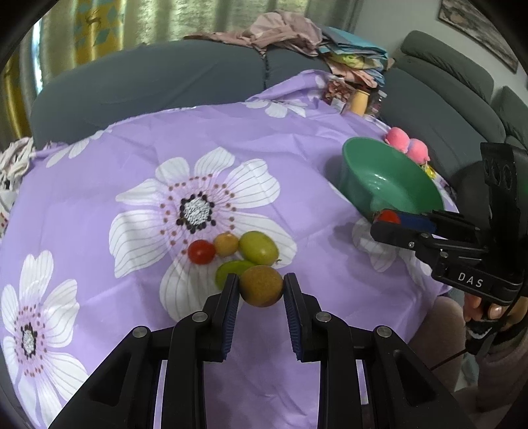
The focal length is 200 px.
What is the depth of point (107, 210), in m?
0.20
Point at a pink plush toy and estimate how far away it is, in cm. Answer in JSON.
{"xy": [396, 137], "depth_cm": 51.5}
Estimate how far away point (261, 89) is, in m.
0.55
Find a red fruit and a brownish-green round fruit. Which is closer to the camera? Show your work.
Red fruit: at (200, 252), depth ≈ 19.9 cm
Brownish-green round fruit: at (261, 282), depth ≈ 10.8 cm
Depths: 10.8 < 19.9
Answer: brownish-green round fruit
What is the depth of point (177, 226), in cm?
22.1
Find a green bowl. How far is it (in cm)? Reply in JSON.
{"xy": [378, 178], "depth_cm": 35.3}
